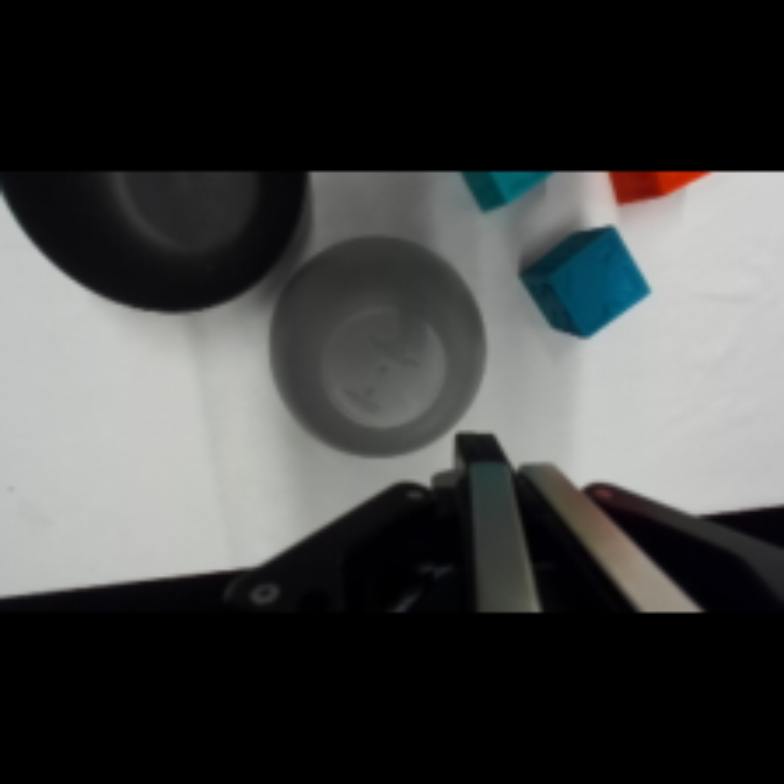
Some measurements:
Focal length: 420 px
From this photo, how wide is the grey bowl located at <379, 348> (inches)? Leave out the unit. 6.1
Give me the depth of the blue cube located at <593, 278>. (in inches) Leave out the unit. 11.8
